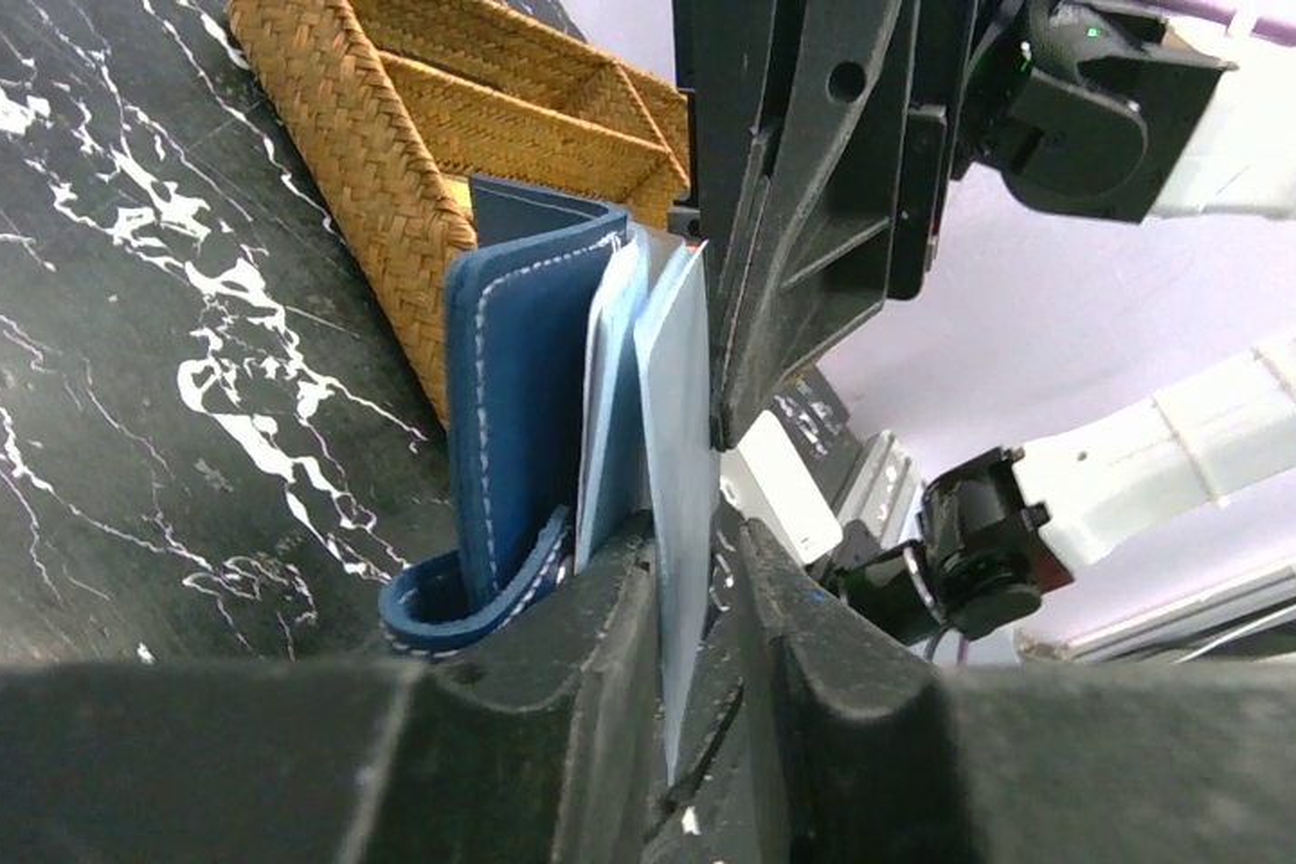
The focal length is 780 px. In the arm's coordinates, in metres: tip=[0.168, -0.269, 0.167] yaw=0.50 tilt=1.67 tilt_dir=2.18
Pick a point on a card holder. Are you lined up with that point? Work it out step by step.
Card holder: pixel (524, 283)
Going straight down, the gripper lands at: (295, 779)
Gap right in the picture ≈ -0.058 m, after correcting for the viewing angle (in raw pixels, the point is right of the landing spot)
Gap up in the picture ≈ -0.006 m, after correcting for the viewing angle (in raw pixels, the point is above the landing spot)
Picture right, in the arm's axes = (cos(yaw), sin(yaw)) = (cos(0.50), sin(0.50)) = (0.878, 0.479)
Picture up, in the arm's axes = (-sin(yaw), cos(yaw)) = (-0.479, 0.878)
Move = gap right * picture right + gap up * picture up = -0.058 * (0.878, 0.479) + (-0.006) * (-0.479, 0.878) = (-0.048, -0.033) m
Goal = tip + move = (0.168, -0.269) + (-0.048, -0.033) = (0.120, -0.302) m
Distance to move = sqrt((-0.048)^2 + (-0.033)^2) = 0.058 m
Lined up (within 0.02 m)? 0.058 >= 0.02, so no
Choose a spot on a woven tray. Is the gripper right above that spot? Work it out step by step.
Woven tray: pixel (429, 90)
Going straight down, the gripper lands at: (295, 779)
Gap right in the picture ≈ -0.082 m, after correcting for the viewing angle (in raw pixels, the point is right of the landing spot)
Gap up in the picture ≈ 0.277 m
Picture right, in the arm's axes = (cos(yaw), sin(yaw)) = (cos(0.50), sin(0.50)) = (0.878, 0.479)
Picture up, in the arm's axes = (-sin(yaw), cos(yaw)) = (-0.479, 0.878)
Move = gap right * picture right + gap up * picture up = -0.082 * (0.878, 0.479) + 0.277 * (-0.479, 0.878) = (-0.205, 0.204) m
Goal = tip + move = (0.168, -0.269) + (-0.205, 0.204) = (-0.037, -0.065) m
Distance to move = sqrt((-0.205)^2 + 0.204^2) = 0.289 m
Lined up (within 0.02 m)? 0.289 >= 0.02, so no
